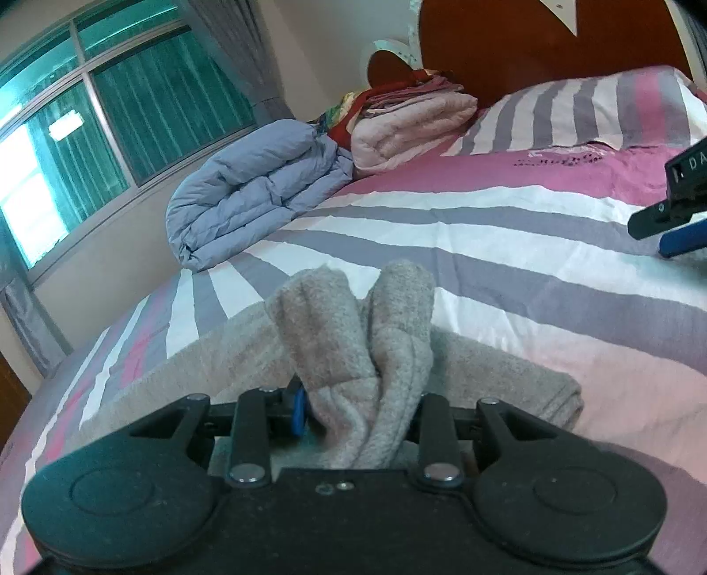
Query: Depth estimate for pixel (91, 288), please. (Unit: cm) Roughly is fine. Spell it out.
Result: one hundred thirty-one centimetres
Query: is pixel (357, 249) closer than 20 centimetres to the camera
Answer yes or no.
Result: no
Query: What's the camera's distance to pixel (557, 445) (cm)? Roughly is fine. Spell it out.
Result: six centimetres
Query: Depth to pixel (479, 139), please. (Unit: cm) Roughly is fine. Spell it out.
Result: sixty-five centimetres
Query: how far away is pixel (534, 182) from the camera in this shot
(Unit: cm) Roughly is fine. Spell it out.
Result: thirty-six centimetres
Query: Which of these two is further from the camera: pixel (590, 440), pixel (277, 101)?
Result: pixel (277, 101)
Query: From pixel (277, 101), how far is pixel (479, 139) (cm)? Roughly is fine. Spell it out.
Result: one hundred thirty-three centimetres
Query: Quick check: how far is pixel (91, 288) from pixel (557, 445) (cm)? Roughly is fine. Spell it out.
Result: one hundred eighty-five centimetres
